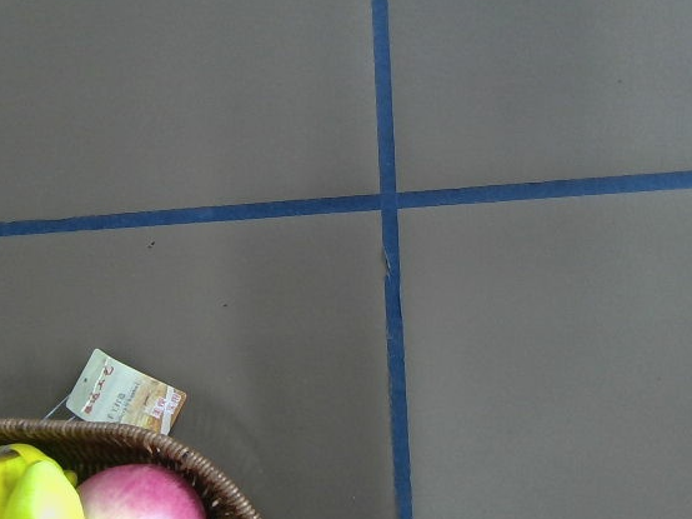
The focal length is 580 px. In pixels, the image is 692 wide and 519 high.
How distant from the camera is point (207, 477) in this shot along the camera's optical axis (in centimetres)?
33.1

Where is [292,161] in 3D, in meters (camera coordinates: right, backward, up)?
(-0.034, -0.371, 0.063)

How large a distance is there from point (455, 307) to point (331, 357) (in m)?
0.083

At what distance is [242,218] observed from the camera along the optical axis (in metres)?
0.377

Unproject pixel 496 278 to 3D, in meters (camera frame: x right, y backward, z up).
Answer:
(0.091, -0.346, -0.011)

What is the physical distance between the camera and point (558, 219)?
340 mm

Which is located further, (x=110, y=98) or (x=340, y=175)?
(x=110, y=98)

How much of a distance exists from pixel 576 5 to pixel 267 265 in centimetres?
24.6

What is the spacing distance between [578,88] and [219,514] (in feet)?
1.086

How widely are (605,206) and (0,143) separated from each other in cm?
40.6

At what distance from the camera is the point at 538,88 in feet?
1.127

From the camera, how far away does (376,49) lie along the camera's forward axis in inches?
14.28

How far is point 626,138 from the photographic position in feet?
1.096

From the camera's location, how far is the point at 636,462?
0.331 metres

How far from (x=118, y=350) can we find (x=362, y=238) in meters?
0.182

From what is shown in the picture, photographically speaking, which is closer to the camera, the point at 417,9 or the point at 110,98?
the point at 417,9

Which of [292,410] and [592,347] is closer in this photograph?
[592,347]

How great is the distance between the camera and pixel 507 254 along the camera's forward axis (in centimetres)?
34.5

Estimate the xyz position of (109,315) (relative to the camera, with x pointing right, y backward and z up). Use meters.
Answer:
(-0.159, -0.392, -0.038)

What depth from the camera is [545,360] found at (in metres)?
0.340

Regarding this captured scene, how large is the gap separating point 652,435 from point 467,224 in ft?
0.528
